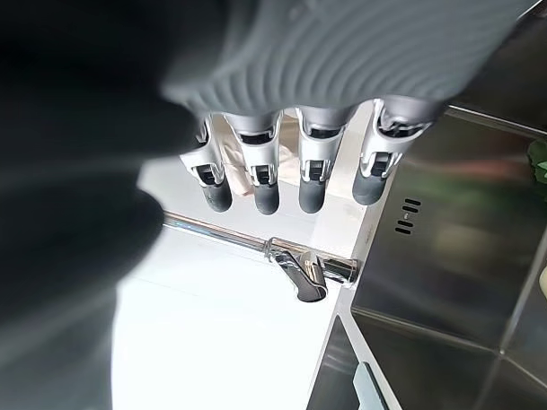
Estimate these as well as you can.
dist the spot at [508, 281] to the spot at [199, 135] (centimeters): 45.6
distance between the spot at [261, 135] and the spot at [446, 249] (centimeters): 38.2
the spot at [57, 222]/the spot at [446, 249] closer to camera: spot at [57, 222]
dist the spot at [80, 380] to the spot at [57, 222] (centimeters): 4.2
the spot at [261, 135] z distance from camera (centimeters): 12.2
